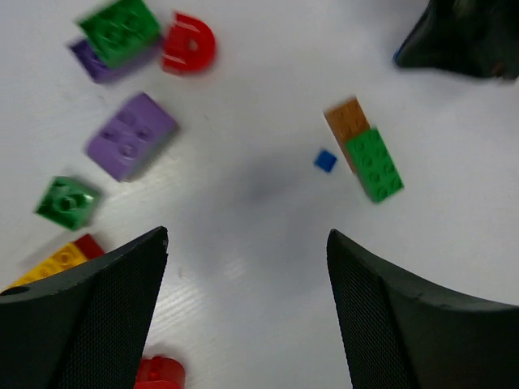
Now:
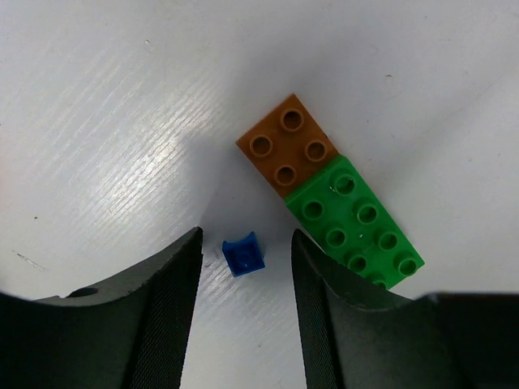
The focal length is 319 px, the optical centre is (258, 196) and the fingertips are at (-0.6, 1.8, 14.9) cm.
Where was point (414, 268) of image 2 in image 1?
[401, 186]
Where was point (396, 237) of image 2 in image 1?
[395, 168]
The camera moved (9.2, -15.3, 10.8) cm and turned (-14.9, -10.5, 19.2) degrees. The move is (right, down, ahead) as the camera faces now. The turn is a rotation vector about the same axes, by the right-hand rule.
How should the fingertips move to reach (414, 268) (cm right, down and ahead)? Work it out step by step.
Match in image 1: (401, 186)
Lens distortion: small
With the camera's turn undone = (401, 186) rotated by (14.9, 10.5, -19.2) degrees = (462, 28)
Shift in y = 28 - 268 = -240 px
Pixels from centre = 28 - 196 = -168 px
Depth = (focal length · move down - pixels from centre · move ahead) / shift = (319 · (-15.3) - (-168) · 10.8) / (-240) = (-4880.7 - (-1814.4)) / (-240) = -3066.3 / (-240) = 12.8 cm
Right of the camera = (x - centre x) · depth / focal length = (414 - 258) · 12.8 / 319 = 6.3 cm
Down from the camera = (y - centre y) · depth / focal length = (268 - 196) · 12.8 / 319 = 2.9 cm
Offset = (right, down, depth) - fingertips = (6.3, 2.9, 12.8) - (-0.6, 1.8, 14.9) = (6.9, 1.1, -2.1) cm
Would closing now pinch that exact spot? no
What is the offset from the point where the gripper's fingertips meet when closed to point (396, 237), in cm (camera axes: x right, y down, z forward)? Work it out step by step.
Match in image 1: (395, 168)
Lens distortion: small
With the camera's turn undone = (395, 168) rotated by (14.9, 10.5, -19.2) degrees = (450, 9)
Shift in y = 9 - 237 = -228 px
Pixels from centre = 9 - 196 = -187 px
Depth = (focal length · move down - pixels from centre · move ahead) / shift = (319 · (-15.3) - (-187) · 10.8) / (-228) = (-4880.7 - (-2019.6)) / (-228) = -2861.1 / (-228) = 12.5 cm
Right of the camera = (x - centre x) · depth / focal length = (396 - 258) · 12.5 / 319 = 5.4 cm
Down from the camera = (y - centre y) · depth / focal length = (237 - 196) · 12.5 / 319 = 1.6 cm
Offset = (right, down, depth) - fingertips = (5.4, 1.6, 12.5) - (-0.6, 1.8, 14.9) = (6.0, -0.2, -2.4) cm
Would closing now pinch that exact spot? no
